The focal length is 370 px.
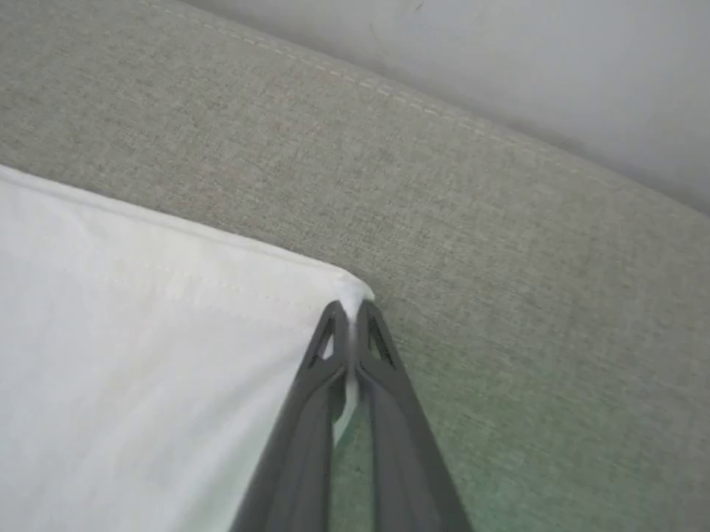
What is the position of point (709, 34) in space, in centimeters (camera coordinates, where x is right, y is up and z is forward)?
(14.9, 9.7, 14.4)

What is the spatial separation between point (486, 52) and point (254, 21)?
15.3 cm

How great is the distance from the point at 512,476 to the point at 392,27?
0.745 feet

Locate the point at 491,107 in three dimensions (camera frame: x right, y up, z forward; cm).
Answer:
(8.9, 10.3, 23.7)

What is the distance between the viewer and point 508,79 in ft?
0.701

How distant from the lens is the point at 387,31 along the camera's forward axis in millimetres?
214

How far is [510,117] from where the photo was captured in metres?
0.238

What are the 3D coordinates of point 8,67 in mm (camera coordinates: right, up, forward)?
(-139, 80, 138)

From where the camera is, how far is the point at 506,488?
0.103m

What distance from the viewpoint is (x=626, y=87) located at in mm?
187

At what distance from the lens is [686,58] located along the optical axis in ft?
0.521

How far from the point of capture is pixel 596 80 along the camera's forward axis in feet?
0.625

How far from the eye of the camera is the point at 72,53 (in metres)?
0.139

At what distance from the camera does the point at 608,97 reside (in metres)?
0.197
